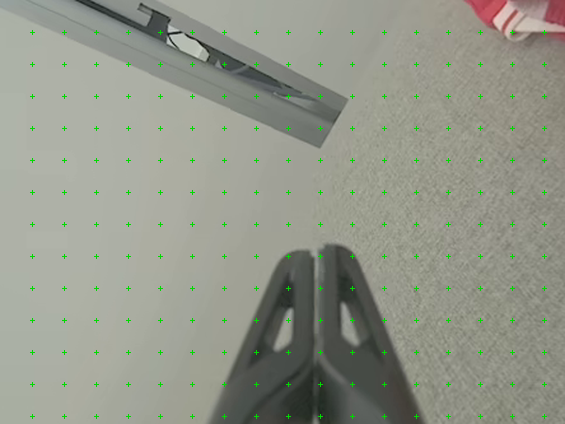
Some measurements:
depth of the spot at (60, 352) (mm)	853
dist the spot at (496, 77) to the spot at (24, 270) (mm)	679
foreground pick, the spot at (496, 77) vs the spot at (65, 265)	spot at (496, 77)
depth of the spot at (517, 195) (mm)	213
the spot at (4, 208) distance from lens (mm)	738
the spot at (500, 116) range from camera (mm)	236
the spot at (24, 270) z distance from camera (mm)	782
